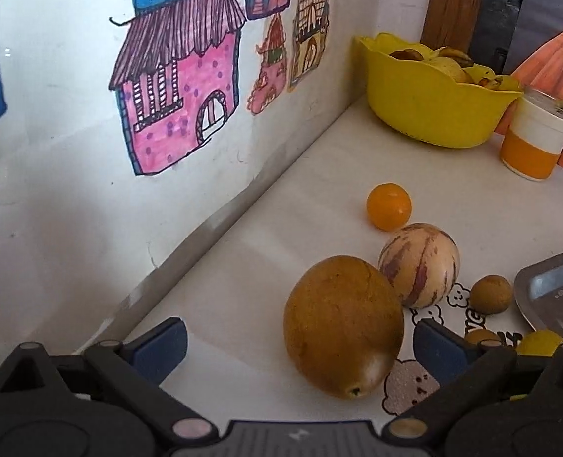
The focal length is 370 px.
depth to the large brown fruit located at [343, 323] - 0.140 metres
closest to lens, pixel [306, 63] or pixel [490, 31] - pixel [306, 63]
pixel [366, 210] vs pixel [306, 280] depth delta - 0.105 metres
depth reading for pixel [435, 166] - 0.359 metres
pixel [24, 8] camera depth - 0.065 metres
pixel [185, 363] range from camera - 0.153 metres
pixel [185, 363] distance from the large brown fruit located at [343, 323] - 0.073 metres
